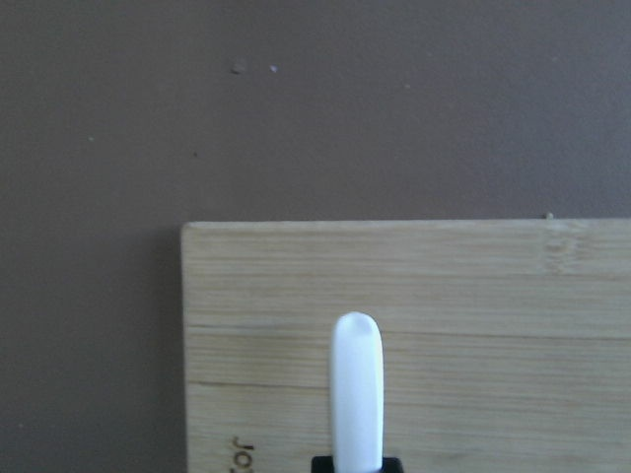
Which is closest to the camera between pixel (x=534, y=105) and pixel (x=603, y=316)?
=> pixel (x=603, y=316)
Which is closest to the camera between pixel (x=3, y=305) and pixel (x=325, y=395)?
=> pixel (x=325, y=395)
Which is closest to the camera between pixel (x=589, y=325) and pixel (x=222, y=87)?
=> pixel (x=589, y=325)
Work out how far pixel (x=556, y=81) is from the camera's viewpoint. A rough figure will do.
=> 0.19 m
